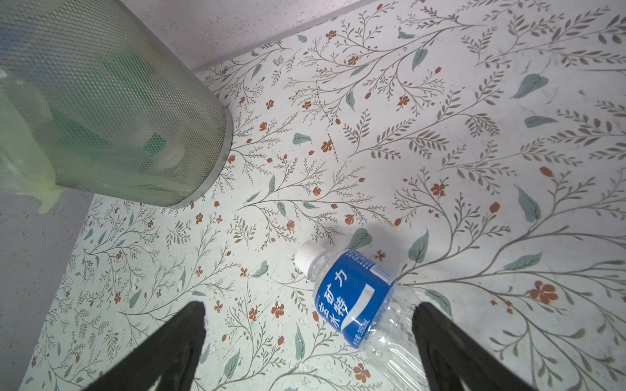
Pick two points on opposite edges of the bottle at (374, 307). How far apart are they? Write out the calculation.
Physical size: about 5.8 cm
Opposite edges: (345, 338), (396, 285)
Apparent size = sqrt((396 - 345)^2 + (338 - 285)^2) = 74 px
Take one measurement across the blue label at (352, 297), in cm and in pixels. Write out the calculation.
Physical size: about 4.7 cm
Opposite edges: (322, 281), (377, 311)
Apparent size = sqrt((377 - 322)^2 + (311 - 281)^2) = 63 px
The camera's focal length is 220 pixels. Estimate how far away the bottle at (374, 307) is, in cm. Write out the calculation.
Depth = focal length * physical size / apparent size = 220 * 5.8 / 74 = 17.2 cm
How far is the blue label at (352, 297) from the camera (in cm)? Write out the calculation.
Depth = focal length * physical size / apparent size = 220 * 4.7 / 63 = 16.4 cm
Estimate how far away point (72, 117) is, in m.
0.22
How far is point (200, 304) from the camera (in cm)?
9.3
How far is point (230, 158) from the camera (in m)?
0.38
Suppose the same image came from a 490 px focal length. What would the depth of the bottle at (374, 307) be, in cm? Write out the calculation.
Depth = focal length * physical size / apparent size = 490 * 5.8 / 74 = 38.4 cm
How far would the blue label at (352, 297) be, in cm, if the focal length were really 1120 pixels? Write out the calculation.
Depth = focal length * physical size / apparent size = 1120 * 4.7 / 63 = 83.6 cm
